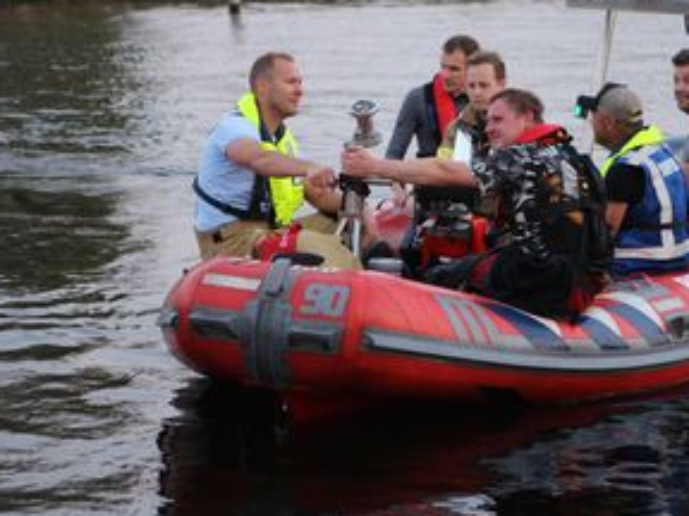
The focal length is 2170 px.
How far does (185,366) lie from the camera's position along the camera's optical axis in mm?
11863

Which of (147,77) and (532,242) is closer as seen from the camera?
(532,242)

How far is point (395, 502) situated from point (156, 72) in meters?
19.1

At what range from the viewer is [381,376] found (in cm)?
1056

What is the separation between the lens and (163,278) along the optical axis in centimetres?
1529

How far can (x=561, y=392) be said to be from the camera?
11.3 m

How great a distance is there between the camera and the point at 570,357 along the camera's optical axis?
36.4 ft

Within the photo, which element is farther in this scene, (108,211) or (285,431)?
(108,211)

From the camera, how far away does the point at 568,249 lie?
10836mm

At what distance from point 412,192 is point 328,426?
2007 mm

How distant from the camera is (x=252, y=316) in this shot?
414 inches

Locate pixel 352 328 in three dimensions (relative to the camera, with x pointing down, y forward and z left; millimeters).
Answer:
(337, 10393, -41)

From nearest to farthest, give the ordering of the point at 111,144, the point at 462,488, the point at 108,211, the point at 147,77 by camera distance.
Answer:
the point at 462,488 < the point at 108,211 < the point at 111,144 < the point at 147,77

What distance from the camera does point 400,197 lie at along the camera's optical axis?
41.3ft

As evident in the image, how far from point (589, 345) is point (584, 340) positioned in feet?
0.12

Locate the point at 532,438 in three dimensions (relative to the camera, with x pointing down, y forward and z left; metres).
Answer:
(0.93, 11.15, -0.97)

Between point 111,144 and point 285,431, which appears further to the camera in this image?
point 111,144

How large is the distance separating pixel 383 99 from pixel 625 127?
14.1 meters

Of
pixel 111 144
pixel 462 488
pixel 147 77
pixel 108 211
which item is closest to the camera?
pixel 462 488

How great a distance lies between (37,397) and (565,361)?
9.53ft

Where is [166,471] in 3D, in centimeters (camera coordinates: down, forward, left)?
(103, 1051, 85)

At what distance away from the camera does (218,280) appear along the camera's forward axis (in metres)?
10.7

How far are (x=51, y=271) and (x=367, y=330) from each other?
5610mm
